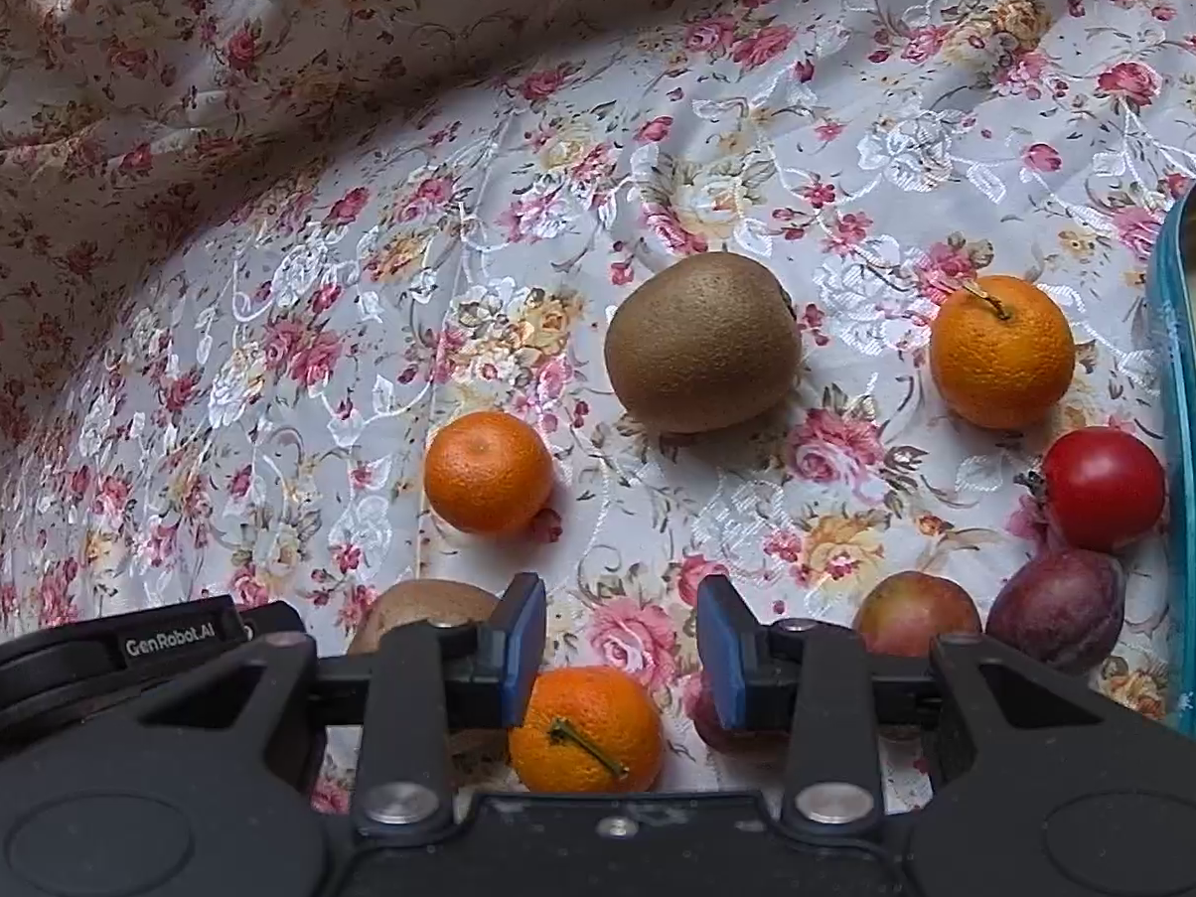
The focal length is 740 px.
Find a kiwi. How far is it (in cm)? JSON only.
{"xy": [703, 344], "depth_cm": 19.9}
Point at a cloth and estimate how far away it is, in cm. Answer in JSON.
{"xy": [262, 155], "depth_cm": 39.7}
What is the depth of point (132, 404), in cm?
36.6
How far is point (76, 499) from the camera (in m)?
0.358
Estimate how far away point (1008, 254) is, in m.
0.215
